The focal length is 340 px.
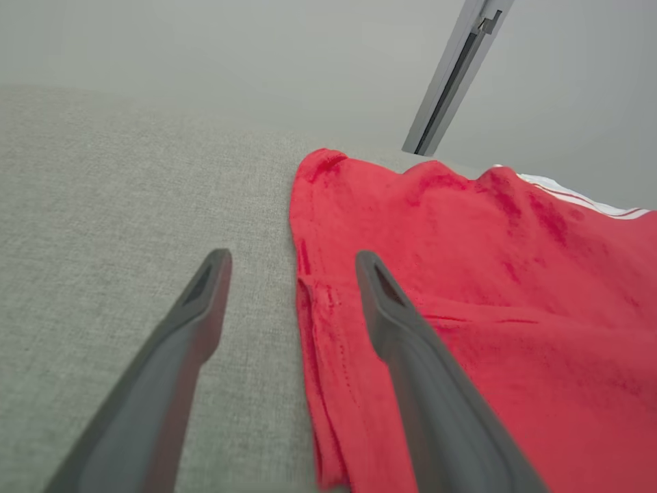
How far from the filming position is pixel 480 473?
0.179 feet

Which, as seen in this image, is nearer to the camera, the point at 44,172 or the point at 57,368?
the point at 57,368

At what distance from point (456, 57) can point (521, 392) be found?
1.952 ft

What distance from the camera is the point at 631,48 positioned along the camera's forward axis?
1.886 ft

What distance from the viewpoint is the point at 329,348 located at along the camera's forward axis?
143mm

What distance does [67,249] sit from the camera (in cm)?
15.9

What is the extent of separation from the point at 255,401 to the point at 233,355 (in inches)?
0.85

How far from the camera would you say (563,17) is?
0.544m

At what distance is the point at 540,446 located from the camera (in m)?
0.138

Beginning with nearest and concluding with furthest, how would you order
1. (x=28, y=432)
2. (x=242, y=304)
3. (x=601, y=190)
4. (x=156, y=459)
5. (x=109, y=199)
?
(x=156, y=459) < (x=28, y=432) < (x=242, y=304) < (x=109, y=199) < (x=601, y=190)

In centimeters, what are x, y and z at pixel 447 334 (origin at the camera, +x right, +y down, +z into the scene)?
(5.6, 4.1, 16.4)

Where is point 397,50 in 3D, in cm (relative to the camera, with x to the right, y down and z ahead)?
(11.8, -33.4, 56.5)

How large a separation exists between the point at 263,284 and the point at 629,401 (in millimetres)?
178

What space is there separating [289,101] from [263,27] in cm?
12.7

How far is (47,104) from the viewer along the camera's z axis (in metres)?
0.284

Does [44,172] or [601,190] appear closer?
[44,172]

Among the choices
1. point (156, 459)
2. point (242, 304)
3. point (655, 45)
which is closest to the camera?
point (156, 459)

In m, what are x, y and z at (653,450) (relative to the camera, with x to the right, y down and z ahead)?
(0.138, 0.087, 0.145)

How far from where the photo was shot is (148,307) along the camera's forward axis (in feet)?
0.482

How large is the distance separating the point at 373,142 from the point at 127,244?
1.910ft

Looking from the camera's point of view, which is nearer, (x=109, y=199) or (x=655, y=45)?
(x=109, y=199)

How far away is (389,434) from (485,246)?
152 millimetres

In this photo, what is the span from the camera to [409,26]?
0.541 metres
